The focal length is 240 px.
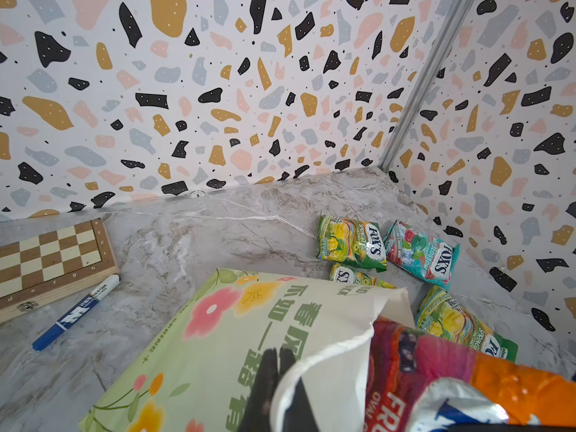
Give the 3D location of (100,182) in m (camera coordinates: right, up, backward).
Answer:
(-0.394, 0.065, -0.498)

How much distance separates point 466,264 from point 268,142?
55.0 centimetres

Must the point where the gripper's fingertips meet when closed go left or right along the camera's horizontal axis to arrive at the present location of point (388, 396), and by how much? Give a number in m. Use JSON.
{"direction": "right", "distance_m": 0.059}

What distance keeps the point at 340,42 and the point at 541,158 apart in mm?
472

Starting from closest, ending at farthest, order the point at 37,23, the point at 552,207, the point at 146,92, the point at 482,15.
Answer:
1. the point at 37,23
2. the point at 146,92
3. the point at 552,207
4. the point at 482,15

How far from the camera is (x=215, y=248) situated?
19.20 inches

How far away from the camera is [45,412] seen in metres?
0.279

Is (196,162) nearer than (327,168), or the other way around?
(196,162)

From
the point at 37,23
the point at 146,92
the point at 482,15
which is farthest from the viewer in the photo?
the point at 482,15

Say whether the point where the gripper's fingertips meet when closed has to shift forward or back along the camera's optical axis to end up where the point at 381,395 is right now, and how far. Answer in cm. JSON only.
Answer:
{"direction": "forward", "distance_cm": 4.4}

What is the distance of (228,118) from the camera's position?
1.752 ft

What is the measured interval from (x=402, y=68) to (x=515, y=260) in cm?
51.1

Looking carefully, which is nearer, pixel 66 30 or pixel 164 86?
pixel 66 30

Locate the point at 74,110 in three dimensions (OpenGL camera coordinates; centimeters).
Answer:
(-36.4, 16.8, -40.7)

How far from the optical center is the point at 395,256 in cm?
52.2

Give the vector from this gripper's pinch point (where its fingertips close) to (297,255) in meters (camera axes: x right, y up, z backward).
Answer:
(0.021, -0.026, -0.418)

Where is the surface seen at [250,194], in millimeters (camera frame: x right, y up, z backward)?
(-96, 50, -616)

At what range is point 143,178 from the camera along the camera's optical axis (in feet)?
1.748

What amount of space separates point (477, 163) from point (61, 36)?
85.1 cm

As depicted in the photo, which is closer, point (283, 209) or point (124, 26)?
point (124, 26)

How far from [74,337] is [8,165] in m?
0.316

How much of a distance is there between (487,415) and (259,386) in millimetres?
117

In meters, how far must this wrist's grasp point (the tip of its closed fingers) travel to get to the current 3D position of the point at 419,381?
0.089

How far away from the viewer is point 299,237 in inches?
21.47

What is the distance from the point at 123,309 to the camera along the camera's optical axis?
376 mm

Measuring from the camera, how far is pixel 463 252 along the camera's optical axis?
0.605 meters

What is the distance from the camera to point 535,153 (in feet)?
1.708
